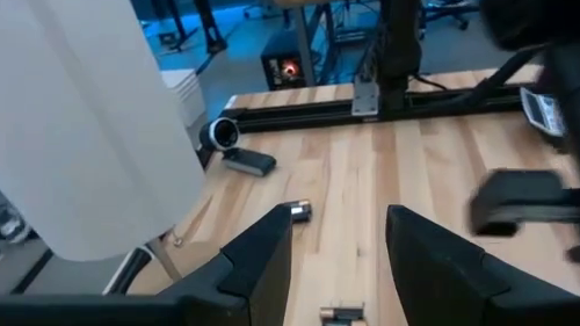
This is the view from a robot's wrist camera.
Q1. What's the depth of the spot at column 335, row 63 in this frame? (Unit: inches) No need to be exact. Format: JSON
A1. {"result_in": 110}

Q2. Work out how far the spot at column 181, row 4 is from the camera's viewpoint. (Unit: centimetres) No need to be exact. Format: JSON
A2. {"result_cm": 454}

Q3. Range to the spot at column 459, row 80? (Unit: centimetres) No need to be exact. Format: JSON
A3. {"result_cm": 78}

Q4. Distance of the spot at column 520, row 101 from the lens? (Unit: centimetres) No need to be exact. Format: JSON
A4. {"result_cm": 65}

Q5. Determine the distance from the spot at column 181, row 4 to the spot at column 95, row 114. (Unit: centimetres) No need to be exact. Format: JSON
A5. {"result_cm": 481}

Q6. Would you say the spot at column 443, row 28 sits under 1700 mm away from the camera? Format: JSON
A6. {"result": false}

